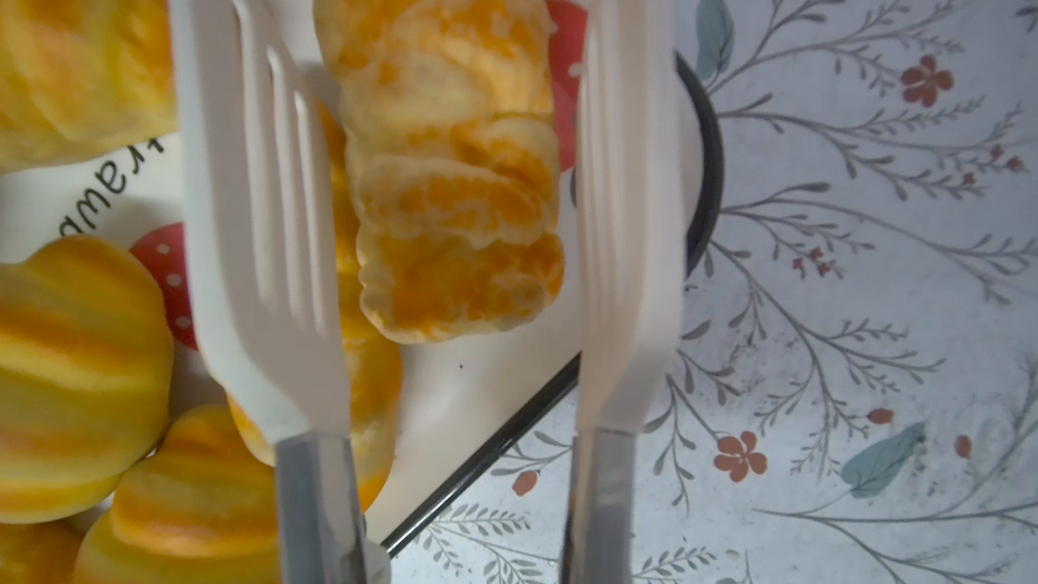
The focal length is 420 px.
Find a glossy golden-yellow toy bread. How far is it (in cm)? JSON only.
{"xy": [437, 61], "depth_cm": 9.6}
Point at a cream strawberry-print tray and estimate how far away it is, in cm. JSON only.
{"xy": [470, 383], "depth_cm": 15.3}
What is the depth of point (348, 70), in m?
0.10
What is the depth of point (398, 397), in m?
0.14
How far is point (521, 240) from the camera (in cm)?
10.8
